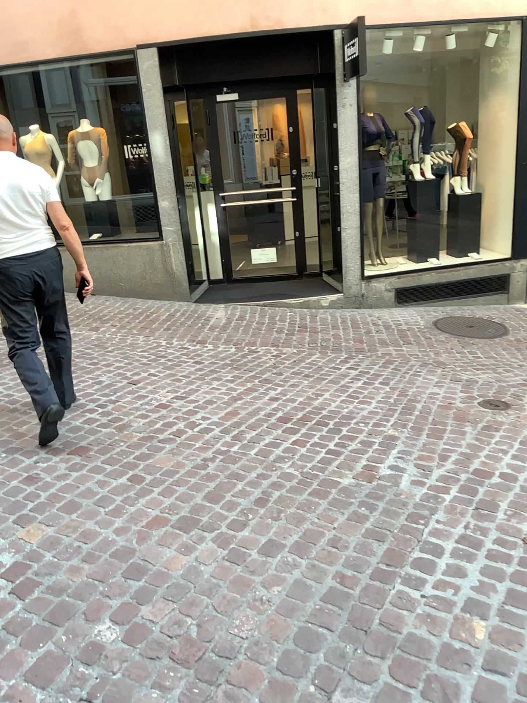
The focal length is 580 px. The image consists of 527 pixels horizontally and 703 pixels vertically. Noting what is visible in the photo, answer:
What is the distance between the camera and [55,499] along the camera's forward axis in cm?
260

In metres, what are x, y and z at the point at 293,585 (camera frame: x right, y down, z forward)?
(0.10, 0.84, 2.08)

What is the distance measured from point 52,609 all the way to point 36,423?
4.92 ft

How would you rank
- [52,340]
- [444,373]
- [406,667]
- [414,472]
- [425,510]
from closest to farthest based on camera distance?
[406,667] → [425,510] → [414,472] → [52,340] → [444,373]

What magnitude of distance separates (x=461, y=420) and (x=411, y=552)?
141 centimetres

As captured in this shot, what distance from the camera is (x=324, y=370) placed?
4.36 m

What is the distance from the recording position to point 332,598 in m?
2.01

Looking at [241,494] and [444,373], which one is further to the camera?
[444,373]

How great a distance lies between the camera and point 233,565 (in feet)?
7.17

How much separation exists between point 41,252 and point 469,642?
264cm

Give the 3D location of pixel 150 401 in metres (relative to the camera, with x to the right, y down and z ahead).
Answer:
(-0.72, 0.33, 3.70)

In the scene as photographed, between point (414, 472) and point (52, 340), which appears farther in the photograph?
point (52, 340)

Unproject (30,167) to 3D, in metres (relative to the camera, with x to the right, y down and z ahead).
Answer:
(-1.21, -0.94, 3.02)

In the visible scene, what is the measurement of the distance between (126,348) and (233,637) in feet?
10.6

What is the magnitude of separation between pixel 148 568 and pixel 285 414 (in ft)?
4.98

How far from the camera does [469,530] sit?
7.75ft

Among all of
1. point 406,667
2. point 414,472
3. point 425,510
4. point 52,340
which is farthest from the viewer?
point 52,340

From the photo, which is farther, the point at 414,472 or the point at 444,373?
the point at 444,373

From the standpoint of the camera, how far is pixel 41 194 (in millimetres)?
3033

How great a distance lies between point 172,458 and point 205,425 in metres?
0.43

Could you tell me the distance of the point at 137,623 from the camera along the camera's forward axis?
76.7 inches

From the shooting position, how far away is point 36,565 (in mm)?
2217

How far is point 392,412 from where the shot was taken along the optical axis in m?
3.59
